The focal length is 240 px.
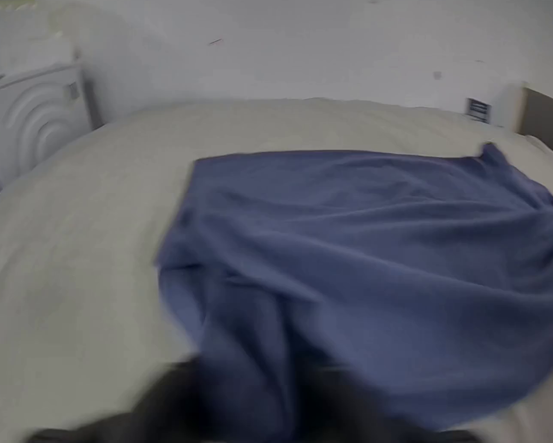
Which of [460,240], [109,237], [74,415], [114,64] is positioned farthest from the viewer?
[114,64]

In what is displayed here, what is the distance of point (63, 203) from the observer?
253 millimetres

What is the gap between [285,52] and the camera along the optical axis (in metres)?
0.850

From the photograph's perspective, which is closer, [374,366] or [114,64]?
[374,366]

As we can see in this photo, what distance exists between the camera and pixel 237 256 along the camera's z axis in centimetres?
14.0

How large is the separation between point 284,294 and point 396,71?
115.3 cm

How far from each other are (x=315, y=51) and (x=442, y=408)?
110.1 cm

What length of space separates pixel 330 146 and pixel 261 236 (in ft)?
0.776

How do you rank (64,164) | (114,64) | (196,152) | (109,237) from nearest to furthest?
(109,237)
(196,152)
(64,164)
(114,64)

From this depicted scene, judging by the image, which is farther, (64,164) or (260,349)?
(64,164)

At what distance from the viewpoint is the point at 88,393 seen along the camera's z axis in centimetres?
7.9

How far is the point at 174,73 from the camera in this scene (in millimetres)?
877

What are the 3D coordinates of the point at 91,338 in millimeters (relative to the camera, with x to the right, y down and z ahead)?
(-113, 69, 107)

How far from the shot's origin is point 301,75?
2.961 feet

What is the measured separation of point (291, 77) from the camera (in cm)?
91.1

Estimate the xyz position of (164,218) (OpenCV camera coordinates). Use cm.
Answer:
(-10.0, -0.4, 20.3)

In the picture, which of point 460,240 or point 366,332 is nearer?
point 366,332

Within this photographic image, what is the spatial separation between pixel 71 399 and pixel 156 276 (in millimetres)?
99

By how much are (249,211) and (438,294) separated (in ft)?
0.472

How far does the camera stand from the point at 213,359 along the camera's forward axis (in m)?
0.091

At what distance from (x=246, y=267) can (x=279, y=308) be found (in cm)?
3.0

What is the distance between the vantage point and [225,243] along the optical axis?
0.485 feet

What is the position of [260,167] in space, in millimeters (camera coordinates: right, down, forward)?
(-17, -60, 261)
